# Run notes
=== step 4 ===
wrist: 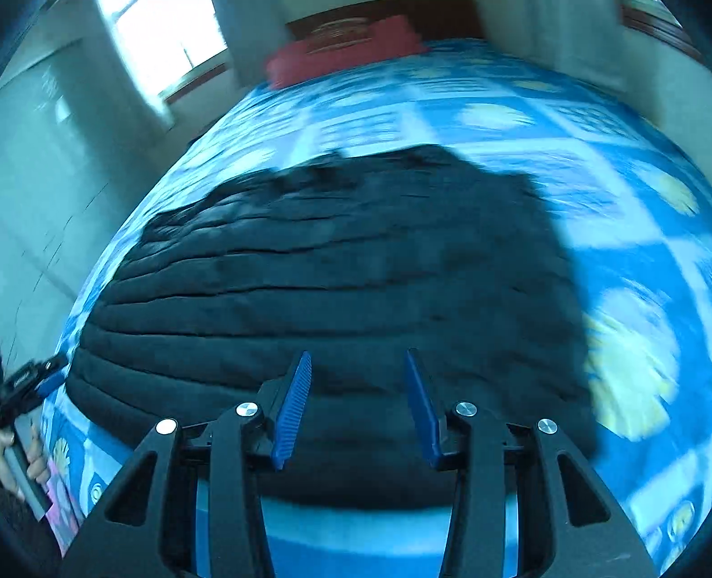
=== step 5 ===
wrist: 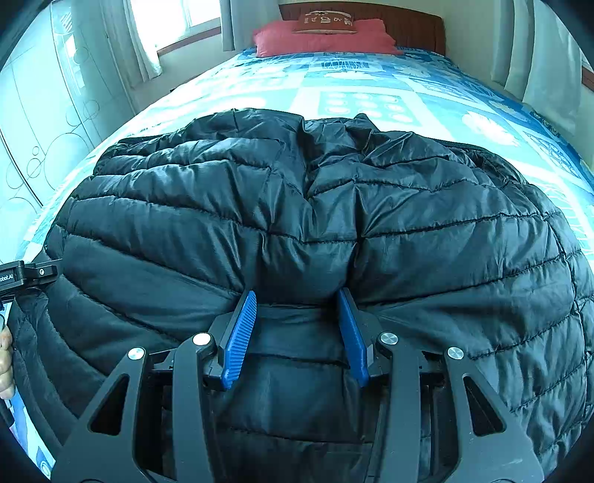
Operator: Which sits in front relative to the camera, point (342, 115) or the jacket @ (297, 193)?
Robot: the jacket @ (297, 193)
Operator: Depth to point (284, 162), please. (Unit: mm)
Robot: 136mm
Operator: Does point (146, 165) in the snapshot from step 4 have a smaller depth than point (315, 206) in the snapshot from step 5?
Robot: no
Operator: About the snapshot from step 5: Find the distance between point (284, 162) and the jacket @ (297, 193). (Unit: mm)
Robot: 26mm
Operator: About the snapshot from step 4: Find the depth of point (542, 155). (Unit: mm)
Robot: 285mm
